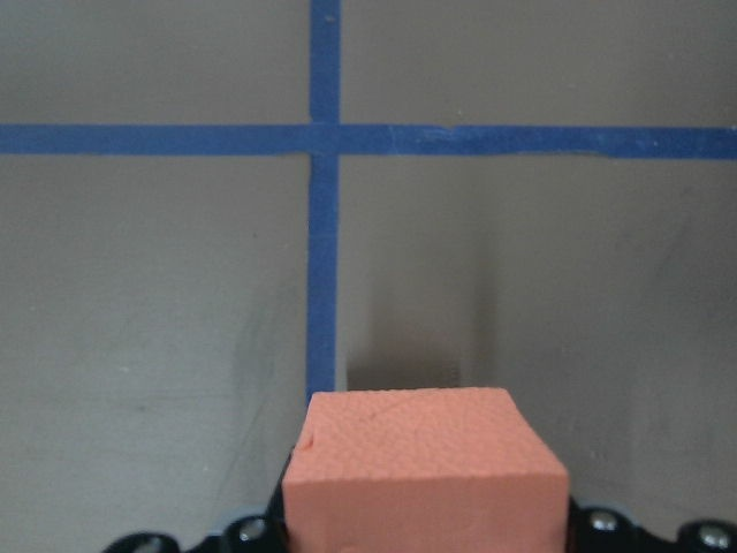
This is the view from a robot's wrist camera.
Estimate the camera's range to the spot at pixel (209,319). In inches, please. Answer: It's about 7.2 in away.
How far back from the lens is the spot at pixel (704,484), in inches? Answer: It's 7.0 in away.
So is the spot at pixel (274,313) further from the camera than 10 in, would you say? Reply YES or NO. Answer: NO
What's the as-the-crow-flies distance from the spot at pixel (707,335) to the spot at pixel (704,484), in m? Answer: It's about 0.051 m.
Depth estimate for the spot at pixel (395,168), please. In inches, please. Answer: It's 6.9 in away.
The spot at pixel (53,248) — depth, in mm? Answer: Approximately 183 mm.
